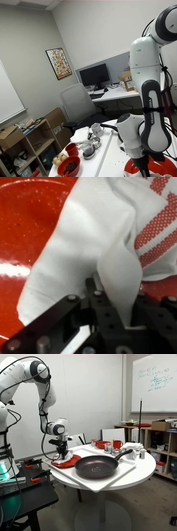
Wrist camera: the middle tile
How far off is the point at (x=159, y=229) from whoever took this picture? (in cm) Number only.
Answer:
14.4
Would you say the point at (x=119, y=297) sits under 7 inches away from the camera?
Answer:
Yes
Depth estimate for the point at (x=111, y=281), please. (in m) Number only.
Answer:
0.134
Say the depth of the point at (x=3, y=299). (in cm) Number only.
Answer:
17.9
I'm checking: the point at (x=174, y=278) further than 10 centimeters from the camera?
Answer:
Yes
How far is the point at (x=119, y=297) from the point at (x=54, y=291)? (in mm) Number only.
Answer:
59
